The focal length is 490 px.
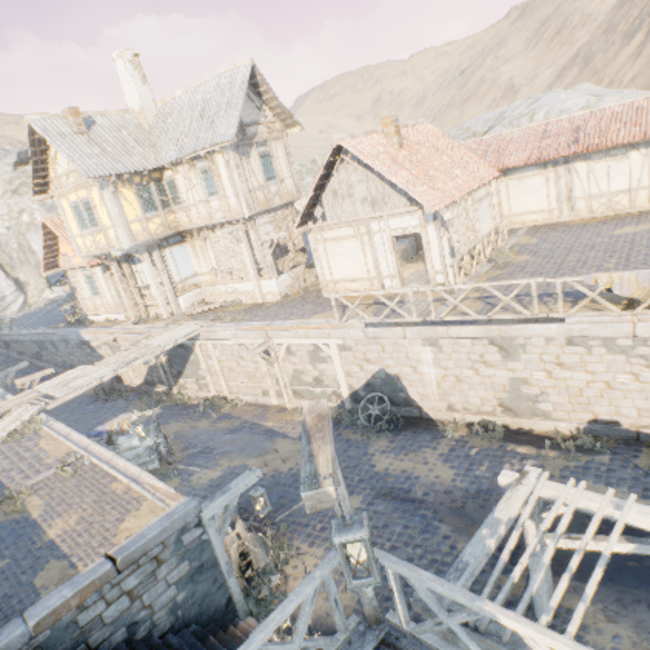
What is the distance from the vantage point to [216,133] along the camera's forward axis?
2039 centimetres

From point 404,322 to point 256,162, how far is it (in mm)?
10793

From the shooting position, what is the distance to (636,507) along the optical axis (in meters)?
6.97

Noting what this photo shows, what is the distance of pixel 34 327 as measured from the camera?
32731mm

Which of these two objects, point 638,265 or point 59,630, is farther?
point 638,265

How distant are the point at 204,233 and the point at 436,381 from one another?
551 inches

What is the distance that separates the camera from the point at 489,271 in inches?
739

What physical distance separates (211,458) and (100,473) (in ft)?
20.6

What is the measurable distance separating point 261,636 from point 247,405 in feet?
53.1

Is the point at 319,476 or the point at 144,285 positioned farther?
the point at 144,285

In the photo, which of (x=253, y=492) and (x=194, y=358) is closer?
(x=253, y=492)

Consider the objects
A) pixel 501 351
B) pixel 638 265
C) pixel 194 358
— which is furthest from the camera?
pixel 194 358

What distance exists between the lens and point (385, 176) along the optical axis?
1666 centimetres

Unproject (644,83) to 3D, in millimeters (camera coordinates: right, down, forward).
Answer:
(32849, -24757, 51442)

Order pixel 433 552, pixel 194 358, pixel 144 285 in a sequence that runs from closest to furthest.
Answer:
pixel 433 552
pixel 194 358
pixel 144 285

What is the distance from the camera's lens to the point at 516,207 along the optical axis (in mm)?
24453

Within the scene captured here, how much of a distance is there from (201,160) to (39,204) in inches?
1778

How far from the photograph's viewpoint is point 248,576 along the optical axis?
10.5 m

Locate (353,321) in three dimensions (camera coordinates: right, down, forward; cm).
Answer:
(96, -13, 1651)

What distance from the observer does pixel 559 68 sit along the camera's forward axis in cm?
8040

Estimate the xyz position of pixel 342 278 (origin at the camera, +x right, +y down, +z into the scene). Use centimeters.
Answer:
(73, -193, 2036)

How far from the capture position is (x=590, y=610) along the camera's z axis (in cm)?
882

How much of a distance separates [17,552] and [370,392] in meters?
11.1
